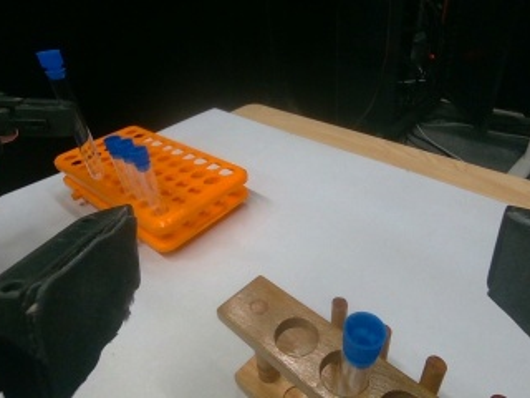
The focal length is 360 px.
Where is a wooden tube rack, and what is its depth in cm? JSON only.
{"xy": [295, 340], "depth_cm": 18.9}
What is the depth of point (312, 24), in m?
1.501
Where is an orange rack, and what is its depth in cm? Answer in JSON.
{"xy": [202, 181], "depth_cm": 38.8}
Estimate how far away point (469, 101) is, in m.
1.687
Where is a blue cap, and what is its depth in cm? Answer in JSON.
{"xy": [363, 329], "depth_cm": 14.3}
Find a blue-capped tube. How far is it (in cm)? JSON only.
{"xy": [48, 57], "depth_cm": 27.6}
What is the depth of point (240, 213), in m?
0.415
